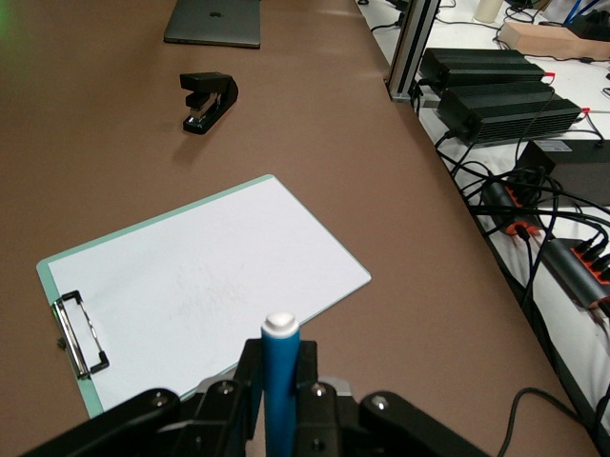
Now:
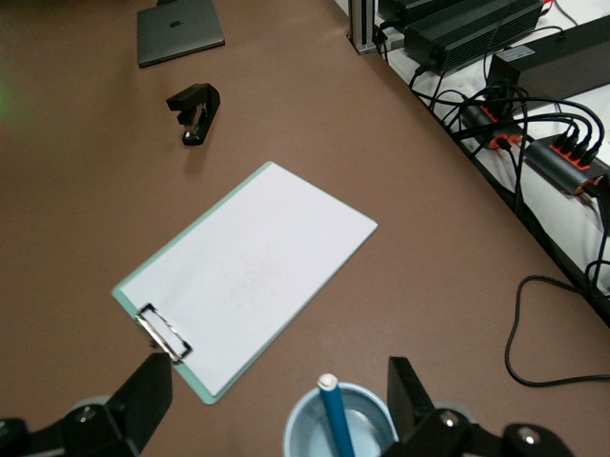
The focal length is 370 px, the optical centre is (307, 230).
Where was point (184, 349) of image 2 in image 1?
[97, 362]
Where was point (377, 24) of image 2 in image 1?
[416, 79]
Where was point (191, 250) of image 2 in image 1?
[150, 244]
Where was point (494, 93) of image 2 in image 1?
[523, 178]
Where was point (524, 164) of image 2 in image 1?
[541, 260]
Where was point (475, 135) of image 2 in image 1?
[493, 214]
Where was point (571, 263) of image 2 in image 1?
[575, 385]
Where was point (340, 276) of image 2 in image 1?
[315, 325]
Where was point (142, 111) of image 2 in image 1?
[150, 83]
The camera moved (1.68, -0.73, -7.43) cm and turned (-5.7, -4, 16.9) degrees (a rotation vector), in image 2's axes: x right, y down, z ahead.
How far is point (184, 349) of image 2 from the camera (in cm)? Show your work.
Same point in image 1: (97, 362)
Lens distortion: small
Corrected for the turn = (97, 362) rotated by (5.7, 4, -16.9) degrees = (175, 366)
Parallax in y = 366 − 349 = 17 px
Pixels from centre = 366 − 230 = 136 px
Depth = (focal length × move down − pixels from centre × move ahead) ÷ parallax = (370 × (-0.73) − 136 × (-7.43)) ÷ 17 = (-270.1 − (-1010.48)) ÷ 17 = 740.38 ÷ 17 = 43.6 cm
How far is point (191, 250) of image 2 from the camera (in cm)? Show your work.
Same point in image 1: (150, 244)
Lens distortion: small
Corrected for the turn = (150, 244) rotated by (5.7, 4, -16.9) degrees = (185, 248)
Parallax in x = 185 − 191 = -6 px, too small to triangulate
Depth ≈ 52.4 cm
